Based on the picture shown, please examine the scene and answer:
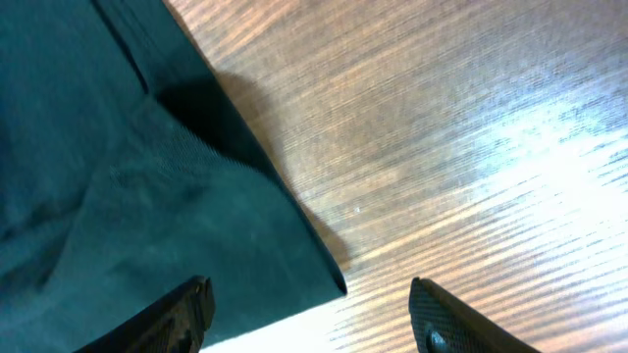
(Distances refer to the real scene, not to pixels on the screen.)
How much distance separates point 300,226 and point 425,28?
4.24 inches

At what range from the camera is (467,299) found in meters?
0.180

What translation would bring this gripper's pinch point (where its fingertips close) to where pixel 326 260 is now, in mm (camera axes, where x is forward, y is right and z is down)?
(79, 8, 12)

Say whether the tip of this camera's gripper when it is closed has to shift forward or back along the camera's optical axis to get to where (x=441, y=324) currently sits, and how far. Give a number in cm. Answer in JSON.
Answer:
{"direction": "back", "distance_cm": 1.9}

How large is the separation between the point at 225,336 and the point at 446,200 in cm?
15.6

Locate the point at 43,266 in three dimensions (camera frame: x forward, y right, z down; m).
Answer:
(0.186, -0.158, 0.054)

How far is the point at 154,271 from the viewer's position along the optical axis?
0.184 m

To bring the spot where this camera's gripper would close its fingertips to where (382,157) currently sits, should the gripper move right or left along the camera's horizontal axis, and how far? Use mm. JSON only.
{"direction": "right", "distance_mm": 34}

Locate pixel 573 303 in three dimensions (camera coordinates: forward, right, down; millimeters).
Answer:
(177, 148, 72)

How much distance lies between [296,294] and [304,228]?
0.145 feet

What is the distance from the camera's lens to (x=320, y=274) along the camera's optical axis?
0.582 ft

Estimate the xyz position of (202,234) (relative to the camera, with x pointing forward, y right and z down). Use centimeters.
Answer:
(17.4, -5.9, 3.3)

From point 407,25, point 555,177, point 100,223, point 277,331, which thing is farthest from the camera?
point 277,331

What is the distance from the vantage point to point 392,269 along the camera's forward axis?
17.5cm

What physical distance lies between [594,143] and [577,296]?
3.54 inches

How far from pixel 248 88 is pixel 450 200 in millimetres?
111

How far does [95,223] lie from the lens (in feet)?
0.567

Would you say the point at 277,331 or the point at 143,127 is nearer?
the point at 143,127

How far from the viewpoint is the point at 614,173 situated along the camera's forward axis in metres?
0.148

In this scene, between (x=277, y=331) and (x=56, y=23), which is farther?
(x=277, y=331)

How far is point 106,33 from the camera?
13.7 centimetres

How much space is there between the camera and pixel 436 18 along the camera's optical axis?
0.421ft

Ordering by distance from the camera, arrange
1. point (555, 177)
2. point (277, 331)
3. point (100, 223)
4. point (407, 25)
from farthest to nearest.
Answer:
point (277, 331) > point (100, 223) > point (555, 177) > point (407, 25)

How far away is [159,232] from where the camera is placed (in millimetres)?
174

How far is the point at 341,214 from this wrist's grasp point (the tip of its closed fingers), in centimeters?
7.3

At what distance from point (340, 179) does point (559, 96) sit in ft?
0.338

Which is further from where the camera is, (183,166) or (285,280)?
(285,280)
